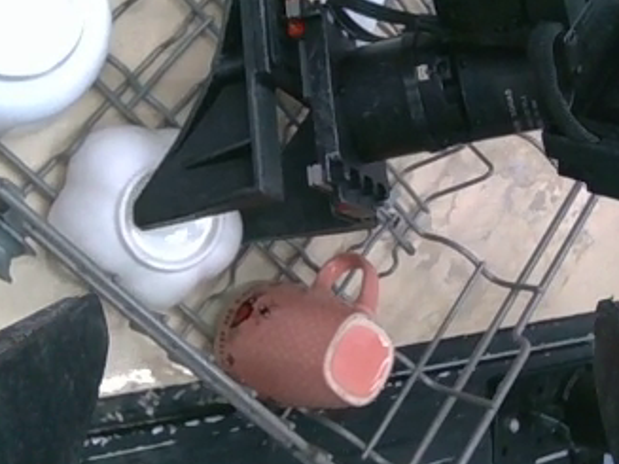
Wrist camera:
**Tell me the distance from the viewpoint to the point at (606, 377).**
5.3 inches

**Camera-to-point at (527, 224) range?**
24.6 inches

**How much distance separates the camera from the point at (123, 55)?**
17.1 inches

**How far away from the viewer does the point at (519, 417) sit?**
24.7 inches

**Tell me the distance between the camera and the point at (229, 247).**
16.9 inches

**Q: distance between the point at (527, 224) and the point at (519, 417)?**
5.9 inches

